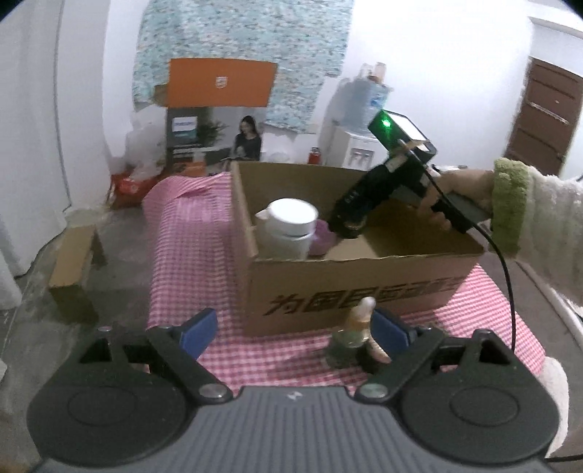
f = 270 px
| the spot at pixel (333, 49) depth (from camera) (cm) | 152 |
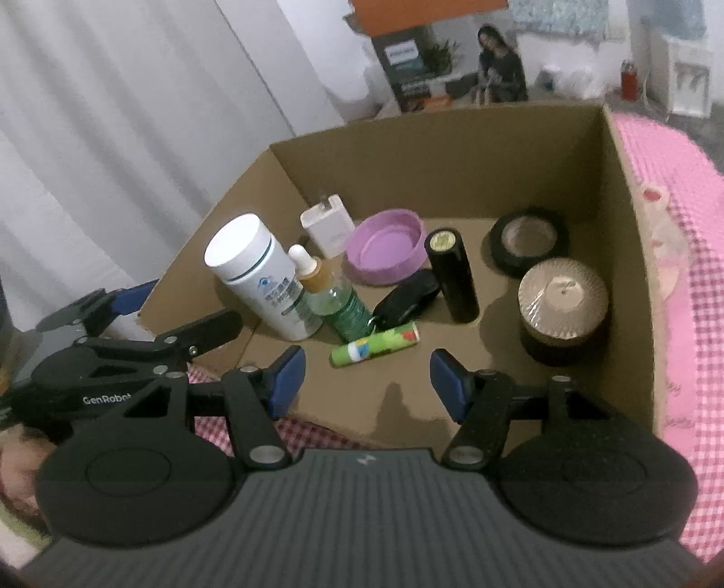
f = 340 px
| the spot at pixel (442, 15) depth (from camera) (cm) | 74 |
